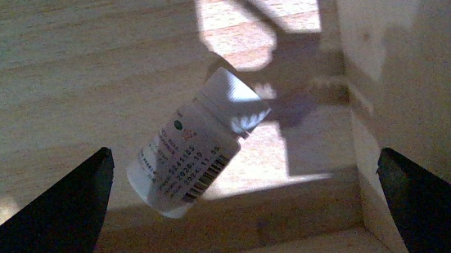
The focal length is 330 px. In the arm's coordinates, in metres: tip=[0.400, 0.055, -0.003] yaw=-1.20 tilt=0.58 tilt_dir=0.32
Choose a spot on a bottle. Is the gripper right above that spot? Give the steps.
Bottle: pixel (173, 170)
Where the gripper would land: (239, 156)
Offset right in the image ~ -0.022 m
Offset up in the image ~ -0.004 m
Image right, in the arm's axes = (cos(yaw), sin(yaw)) = (cos(-1.20), sin(-1.20)) = (0.362, -0.932)
Image up, in the arm's axes = (-sin(yaw), cos(yaw)) = (0.932, 0.362)
Move = offset right * image right + offset up * image up = -0.022 * (0.362, -0.932) + (-0.004) * (0.932, 0.362) = (-0.012, 0.019) m
Goal = tip + move = (0.400, 0.055) + (-0.012, 0.019) = (0.388, 0.074) m
Length of the move = sqrt((-0.012)**2 + 0.019**2) = 0.022 m
Lined up (within 0.02 m)? 0.022 >= 0.02, so no
